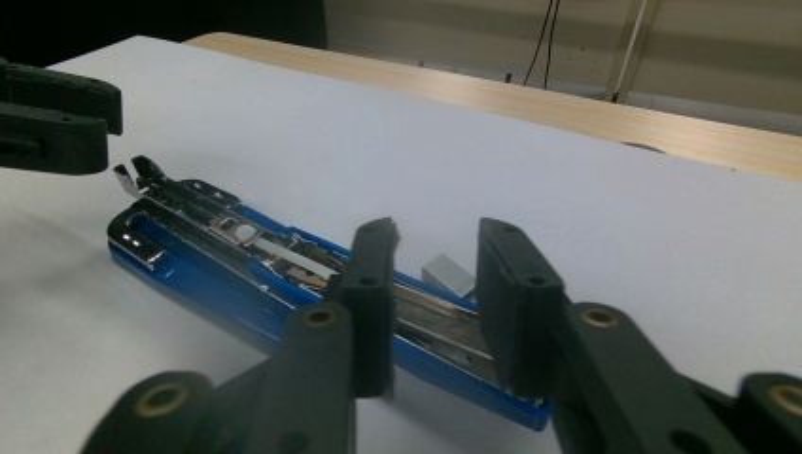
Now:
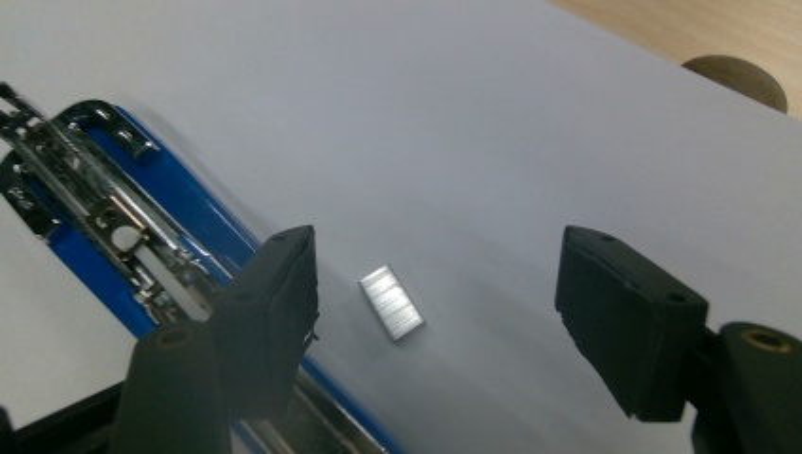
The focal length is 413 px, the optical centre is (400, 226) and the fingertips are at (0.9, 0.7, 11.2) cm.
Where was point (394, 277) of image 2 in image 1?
[451, 262]
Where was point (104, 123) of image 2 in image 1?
[200, 191]
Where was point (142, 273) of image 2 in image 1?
[262, 251]
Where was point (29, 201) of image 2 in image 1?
[139, 241]
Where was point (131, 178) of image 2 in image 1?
[235, 211]
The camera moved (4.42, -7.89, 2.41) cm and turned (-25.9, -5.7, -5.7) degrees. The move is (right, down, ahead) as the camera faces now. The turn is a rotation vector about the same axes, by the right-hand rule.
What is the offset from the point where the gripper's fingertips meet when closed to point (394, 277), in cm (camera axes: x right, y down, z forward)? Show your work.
Match in image 1: (451, 262)
Lens distortion: small
Without the rotation = (451, 262) rotated by (25.9, 5.7, 5.7) degrees = (504, 75)
Parallax in y = 75 - 277 = -202 px
Pixels from centre = 75 - 226 = -151 px
Depth = (focal length * move down - pixels from centre * move ahead) / parallax = (413 * (-7.89) - (-151) * 2.41) / (-202) = (-3258.57 - (-363.91)) / (-202) = -2894.66 / (-202) = 14.3 cm
Right of the camera = (x - centre x) * depth / focal length = (394 - 400) * 14.3 / 413 = -0.2 cm
Down from the camera = (y - centre y) * depth / focal length = (277 - 226) * 14.3 / 413 = 1.8 cm
From the fingertips = (right, down, depth) - fingertips = (-0.2, 1.8, 14.3) - (0.9, 0.7, 11.2) = (-1.1, 1.1, 3.1) cm
Between the fingers? no
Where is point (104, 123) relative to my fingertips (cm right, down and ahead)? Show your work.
Match in image 1: (200, 191)
Lens distortion: small
Without the rotation = (200, 191) rotated by (25.9, 5.7, 5.7) degrees = (236, -34)
Parallax in y = -34 - 123 = -157 px
Pixels from centre = -34 - 226 = -260 px
Depth = (focal length * move down - pixels from centre * move ahead) / parallax = (413 * (-7.89) - (-260) * 2.41) / (-157) = (-3258.57 - (-626.6)) / (-157) = -2631.97 / (-157) = 16.8 cm
Right of the camera: about -12.2 cm
Down from the camera: about -4.2 cm
From the fingertips = (right, down, depth) - fingertips = (-12.2, -4.2, 16.8) - (0.9, 0.7, 11.2) = (-13.1, -4.9, 5.6) cm
Between the fingers? no
